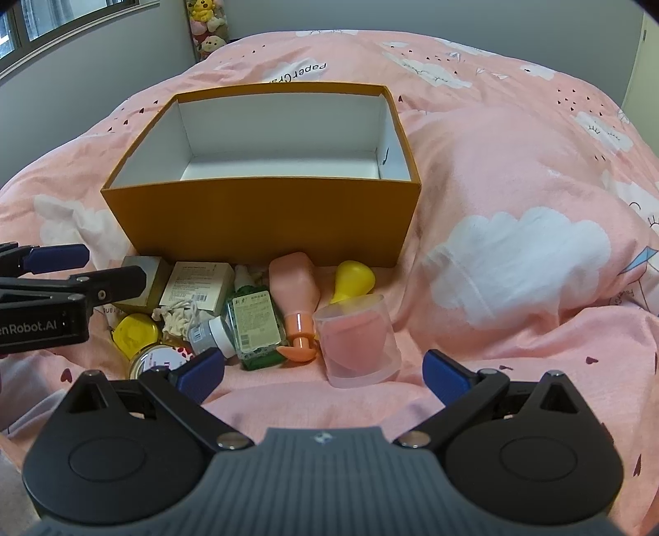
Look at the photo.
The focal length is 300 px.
Prompt: Between the duvet at pixel x=514, y=173 and the point at x=72, y=396, which is at greater depth?
Response: the duvet at pixel x=514, y=173

Prompt: Between the point at x=126, y=76 and the point at x=245, y=51, which is at greater depth?
Response: the point at x=126, y=76

Prompt: Between the point at x=355, y=121 and the point at x=430, y=316, which is at greater depth?
Response: the point at x=355, y=121

Prompt: Between the point at x=505, y=262 and the point at x=152, y=499, which is at greater depth?
Response: the point at x=505, y=262

Prompt: Find the real distance, not the image one, between the point at x=152, y=499 and the duvet at pixel x=514, y=173. [centimeters]
Response: 30.4 cm

